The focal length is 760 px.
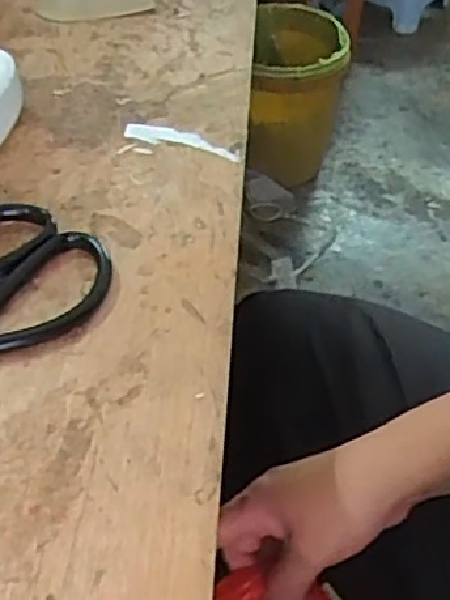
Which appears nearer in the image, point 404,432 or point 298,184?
point 404,432

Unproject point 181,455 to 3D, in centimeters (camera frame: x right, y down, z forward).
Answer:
(-1.7, 6.0, 29.7)

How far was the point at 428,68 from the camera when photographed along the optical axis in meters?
2.04

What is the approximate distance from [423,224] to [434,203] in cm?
8.3

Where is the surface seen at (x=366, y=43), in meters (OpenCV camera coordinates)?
(0.404, -0.730, 2.137)

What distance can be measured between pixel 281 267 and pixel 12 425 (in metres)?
1.14

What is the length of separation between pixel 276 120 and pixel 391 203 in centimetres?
32.3

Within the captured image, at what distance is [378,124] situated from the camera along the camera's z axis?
1.78 m

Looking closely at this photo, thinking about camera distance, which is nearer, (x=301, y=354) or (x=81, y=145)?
(x=81, y=145)

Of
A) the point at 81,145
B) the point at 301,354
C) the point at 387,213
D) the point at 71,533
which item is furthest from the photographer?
the point at 387,213

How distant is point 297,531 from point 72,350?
16.8 centimetres

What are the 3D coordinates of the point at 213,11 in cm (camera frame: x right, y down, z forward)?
(-0.9, -22.4, 58.1)

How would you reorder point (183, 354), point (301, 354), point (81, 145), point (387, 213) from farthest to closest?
1. point (387, 213)
2. point (301, 354)
3. point (81, 145)
4. point (183, 354)

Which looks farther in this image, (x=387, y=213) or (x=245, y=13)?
(x=387, y=213)

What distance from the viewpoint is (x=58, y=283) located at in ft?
1.18

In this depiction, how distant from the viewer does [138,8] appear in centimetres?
57.7

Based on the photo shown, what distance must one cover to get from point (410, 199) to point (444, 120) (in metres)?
0.35

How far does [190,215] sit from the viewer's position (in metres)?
0.40

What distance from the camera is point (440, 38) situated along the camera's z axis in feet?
7.11

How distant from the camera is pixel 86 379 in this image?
321mm

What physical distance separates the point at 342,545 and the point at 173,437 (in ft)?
0.50

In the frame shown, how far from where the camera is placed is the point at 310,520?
1.352 ft

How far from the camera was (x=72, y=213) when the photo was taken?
0.40 meters
